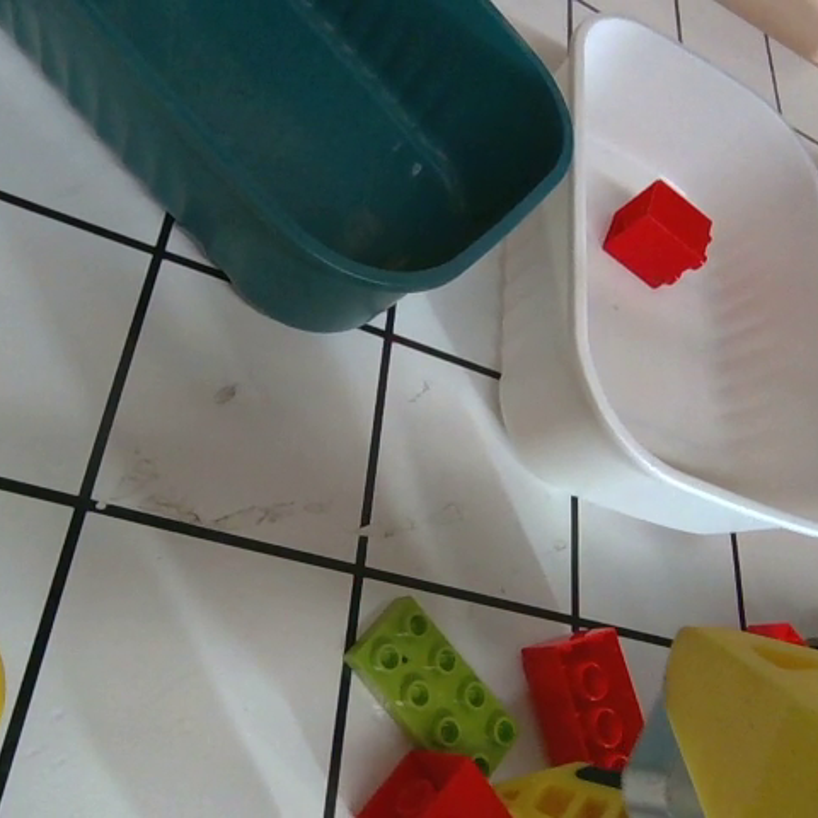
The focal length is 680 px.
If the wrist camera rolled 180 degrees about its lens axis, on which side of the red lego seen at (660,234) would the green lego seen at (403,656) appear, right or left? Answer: Right
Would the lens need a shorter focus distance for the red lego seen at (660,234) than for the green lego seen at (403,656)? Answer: No
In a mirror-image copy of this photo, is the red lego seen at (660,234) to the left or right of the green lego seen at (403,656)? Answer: Left
